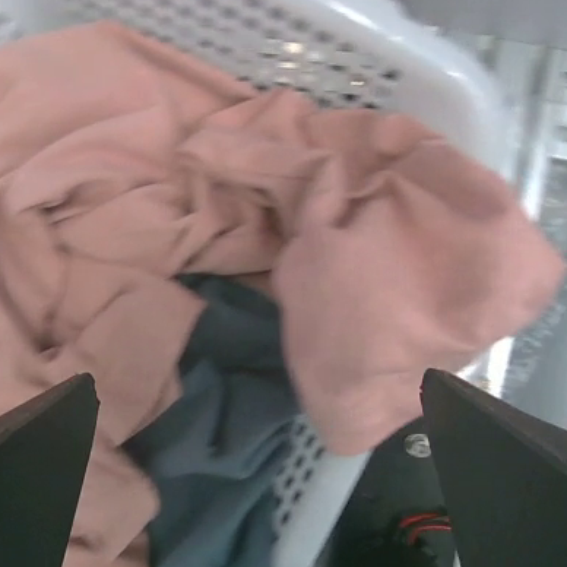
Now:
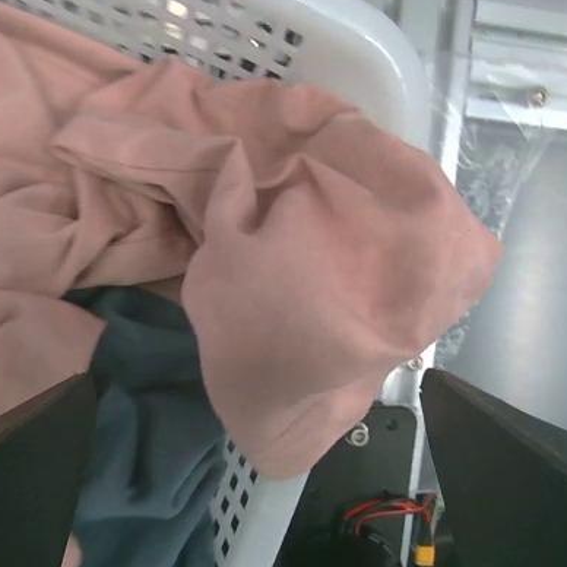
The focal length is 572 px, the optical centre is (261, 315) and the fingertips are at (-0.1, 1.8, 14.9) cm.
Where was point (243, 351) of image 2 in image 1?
[321, 329]
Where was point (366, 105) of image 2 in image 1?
[451, 134]
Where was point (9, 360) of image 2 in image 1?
[121, 326]
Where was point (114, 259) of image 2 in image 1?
[218, 250]
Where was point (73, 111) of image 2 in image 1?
[197, 127]
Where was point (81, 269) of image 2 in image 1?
[190, 255]
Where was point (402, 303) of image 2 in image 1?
[465, 302]
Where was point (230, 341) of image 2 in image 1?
[311, 320]
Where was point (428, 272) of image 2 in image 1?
[491, 277]
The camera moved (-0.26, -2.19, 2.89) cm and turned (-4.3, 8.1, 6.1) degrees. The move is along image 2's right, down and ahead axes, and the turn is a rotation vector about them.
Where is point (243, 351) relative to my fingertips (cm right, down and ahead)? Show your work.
Same point in image 1: (321, 329)
Lens distortion: small
With the camera's turn undone = (321, 329) rotated by (4.3, -8.1, -6.1) degrees = (239, 284)
Shift in y = 284 - 351 = -67 px
Pixels from centre = 284 - 315 = -31 px
Depth = (focal length · move down - pixels from centre · move ahead) / shift = (572 · (-2.19) - (-31) · 2.89) / (-67) = (-1252.68 - (-89.59)) / (-67) = -1163.09 / (-67) = 17.4 cm
Right of the camera = (x - centre x) · depth / focal length = (243 - 261) · 17.4 / 572 = -0.5 cm
Down from the camera = (y - centre y) · depth / focal length = (351 - 315) · 17.4 / 572 = 1.1 cm
From the fingertips = (right, down, depth) - fingertips = (-0.5, 1.1, 17.4) - (-0.1, 1.8, 14.9) = (-0.4, -0.7, 2.5) cm
Between the fingers? no
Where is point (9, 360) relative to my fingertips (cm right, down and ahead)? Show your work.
Same point in image 1: (121, 326)
Lens distortion: small
With the camera's turn undone = (121, 326) rotated by (4.3, -8.1, -6.1) degrees = (31, 303)
Shift in y = 303 - 360 = -57 px
Pixels from centre = 303 - 315 = -12 px
Depth = (focal length · move down - pixels from centre · move ahead) / shift = (572 · (-2.19) - (-12) · 2.89) / (-57) = (-1252.68 - (-34.68)) / (-57) = -1218 / (-57) = 21.4 cm
Right of the camera = (x - centre x) · depth / focal length = (9 - 261) · 21.4 / 572 = -9.4 cm
Down from the camera = (y - centre y) · depth / focal length = (360 - 315) · 21.4 / 572 = 1.7 cm
From the fingertips = (right, down, depth) - fingertips = (-9.4, 1.7, 21.4) - (-0.1, 1.8, 14.9) = (-9.3, -0.1, 6.5) cm
Between the fingers? no
